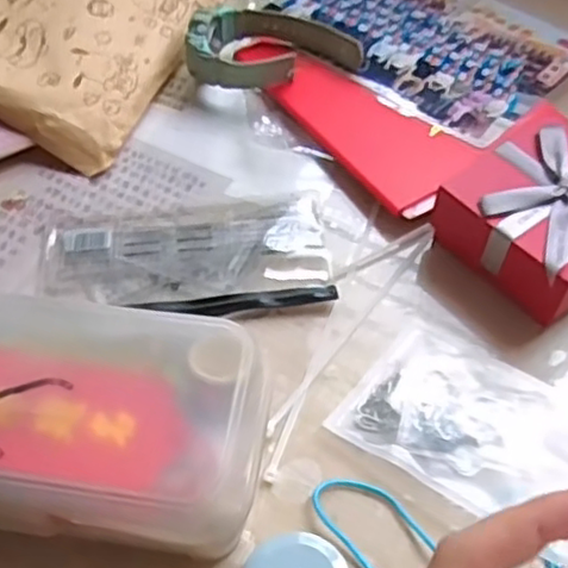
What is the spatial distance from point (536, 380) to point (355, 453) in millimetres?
105

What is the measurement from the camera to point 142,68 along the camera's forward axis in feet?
1.704

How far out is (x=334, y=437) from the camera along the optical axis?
37.4 cm

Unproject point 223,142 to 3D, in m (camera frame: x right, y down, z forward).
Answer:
(-0.041, -0.092, 0.507)

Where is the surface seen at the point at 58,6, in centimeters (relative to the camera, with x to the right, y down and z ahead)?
(-15.5, -18.7, 53.0)

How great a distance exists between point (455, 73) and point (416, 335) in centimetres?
20.2

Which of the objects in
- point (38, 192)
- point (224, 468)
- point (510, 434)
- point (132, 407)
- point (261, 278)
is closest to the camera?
point (224, 468)

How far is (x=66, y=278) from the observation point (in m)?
0.436

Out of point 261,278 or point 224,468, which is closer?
point 224,468

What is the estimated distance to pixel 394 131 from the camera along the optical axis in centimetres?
49.4

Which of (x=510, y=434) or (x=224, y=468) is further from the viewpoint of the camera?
(x=510, y=434)

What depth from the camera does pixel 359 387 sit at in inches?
15.27

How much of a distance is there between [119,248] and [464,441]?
227 millimetres

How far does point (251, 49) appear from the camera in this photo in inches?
22.10

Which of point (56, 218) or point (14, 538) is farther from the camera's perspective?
point (56, 218)

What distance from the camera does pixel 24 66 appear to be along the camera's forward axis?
1.648ft

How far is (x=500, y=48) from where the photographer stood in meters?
0.534

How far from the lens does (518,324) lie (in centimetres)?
42.0

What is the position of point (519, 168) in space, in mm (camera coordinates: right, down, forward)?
(131, -62, 434)

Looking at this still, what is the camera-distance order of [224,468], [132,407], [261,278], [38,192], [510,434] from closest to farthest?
1. [224,468]
2. [132,407]
3. [510,434]
4. [261,278]
5. [38,192]

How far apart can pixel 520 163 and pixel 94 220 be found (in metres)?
0.254

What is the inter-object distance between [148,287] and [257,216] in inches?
3.18

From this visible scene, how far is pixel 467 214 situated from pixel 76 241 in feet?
0.743
